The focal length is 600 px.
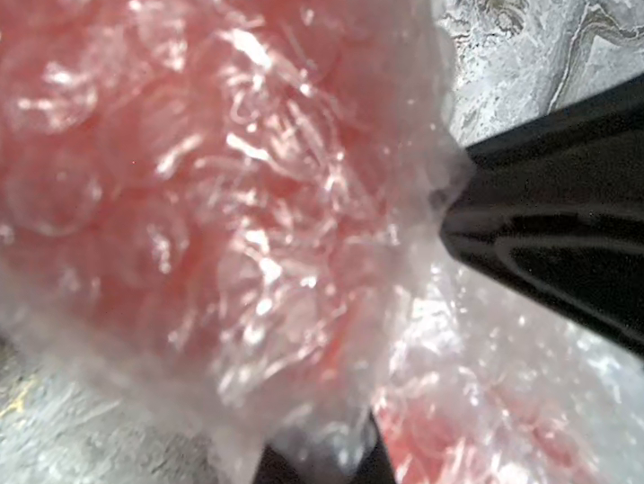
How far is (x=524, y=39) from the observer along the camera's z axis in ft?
0.759

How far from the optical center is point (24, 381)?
143mm

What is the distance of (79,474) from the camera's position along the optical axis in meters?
0.153

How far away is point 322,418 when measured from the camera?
9.2 cm

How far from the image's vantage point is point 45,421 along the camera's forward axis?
147 mm
